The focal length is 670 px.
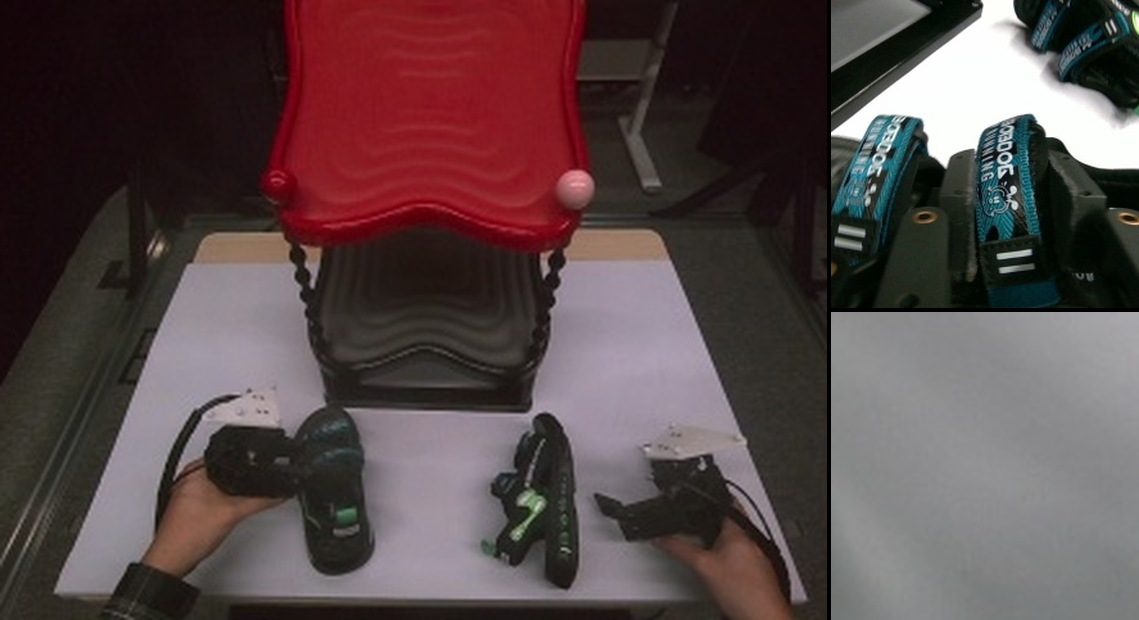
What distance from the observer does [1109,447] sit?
11.6 cm

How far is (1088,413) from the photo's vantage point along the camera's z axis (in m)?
0.12

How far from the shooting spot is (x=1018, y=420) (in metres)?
0.12

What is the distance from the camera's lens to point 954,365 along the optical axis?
12.4 cm

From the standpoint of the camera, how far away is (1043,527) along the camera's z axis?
11.2cm

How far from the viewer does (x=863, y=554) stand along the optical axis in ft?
0.38

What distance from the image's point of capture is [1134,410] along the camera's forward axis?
0.12 m

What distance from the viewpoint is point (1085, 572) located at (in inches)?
4.30

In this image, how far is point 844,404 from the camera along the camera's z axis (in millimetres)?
123
